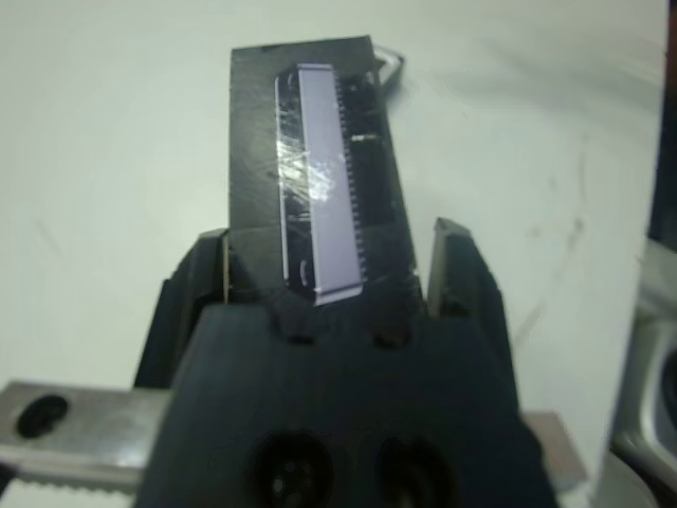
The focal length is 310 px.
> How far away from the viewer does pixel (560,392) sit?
The depth is 15 centimetres.
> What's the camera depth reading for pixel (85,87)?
It's 27 centimetres away.
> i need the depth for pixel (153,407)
Depth: 5 centimetres.
